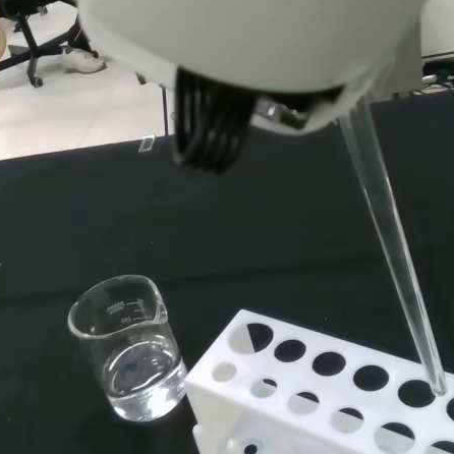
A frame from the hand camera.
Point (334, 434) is 9 cm above the work surface.
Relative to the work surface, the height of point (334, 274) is 0 cm.
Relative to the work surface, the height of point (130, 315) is 6 cm.
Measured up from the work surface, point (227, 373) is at 8 cm.
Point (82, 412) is 0 cm above the work surface.
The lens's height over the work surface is 39 cm.
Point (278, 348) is 9 cm above the work surface.
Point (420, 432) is 9 cm above the work surface.
